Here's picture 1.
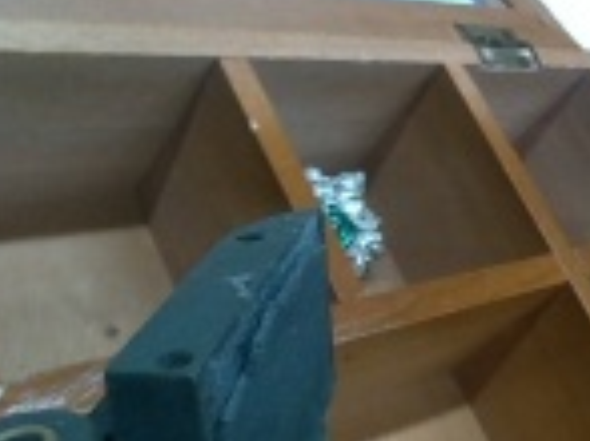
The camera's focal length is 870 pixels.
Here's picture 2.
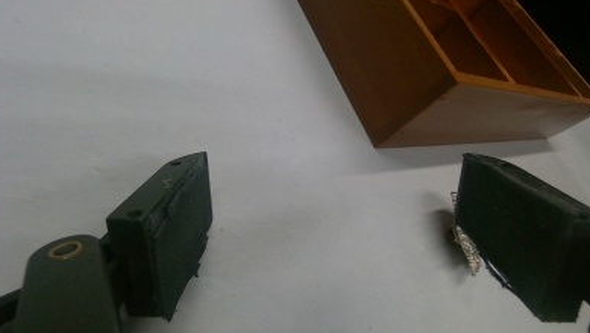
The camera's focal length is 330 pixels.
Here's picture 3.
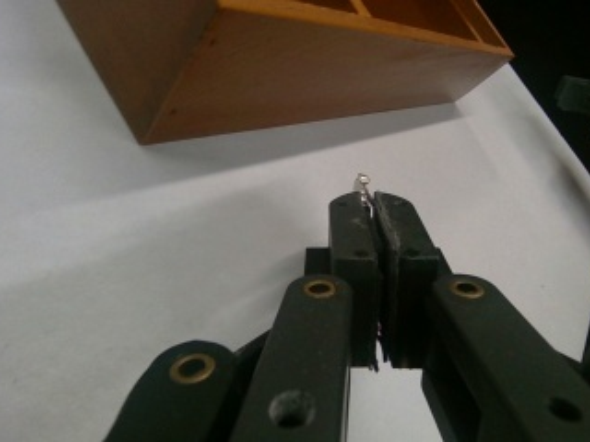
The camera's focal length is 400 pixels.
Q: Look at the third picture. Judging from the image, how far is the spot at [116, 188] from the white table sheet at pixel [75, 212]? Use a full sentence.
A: The 3D distance between the spot at [116, 188] and the white table sheet at pixel [75, 212] comes to 1.3 cm.
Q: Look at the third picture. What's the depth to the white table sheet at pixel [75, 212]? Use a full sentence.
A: Measured from the camera, the white table sheet at pixel [75, 212] is 9.9 cm away.
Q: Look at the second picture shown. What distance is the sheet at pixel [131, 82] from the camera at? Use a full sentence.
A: From where the picture was taken, the sheet at pixel [131, 82] is about 11.8 cm away.
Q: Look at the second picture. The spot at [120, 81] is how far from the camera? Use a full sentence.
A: The depth at the spot at [120, 81] is 11.6 cm.
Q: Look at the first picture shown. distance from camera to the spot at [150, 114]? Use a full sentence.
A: The spot at [150, 114] is at a depth of 18.9 cm.
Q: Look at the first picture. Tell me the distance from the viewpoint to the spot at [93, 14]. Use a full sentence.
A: The z-distance from the camera to the spot at [93, 14] is 17.6 cm.
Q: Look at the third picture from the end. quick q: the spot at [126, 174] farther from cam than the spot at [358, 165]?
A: No.
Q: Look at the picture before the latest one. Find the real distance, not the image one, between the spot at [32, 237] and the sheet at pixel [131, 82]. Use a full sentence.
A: The segment joining the spot at [32, 237] and the sheet at pixel [131, 82] has a length of 6.0 cm.
